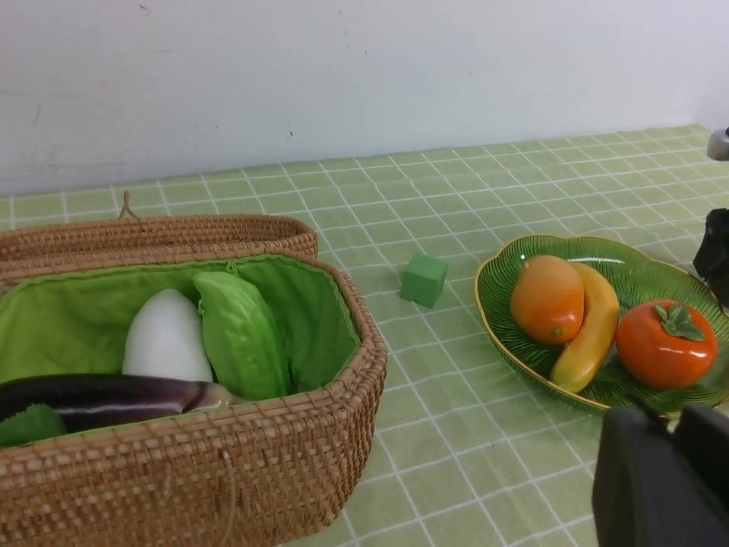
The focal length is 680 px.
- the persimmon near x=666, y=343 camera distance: 56.6 cm
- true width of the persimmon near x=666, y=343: 8.1 cm
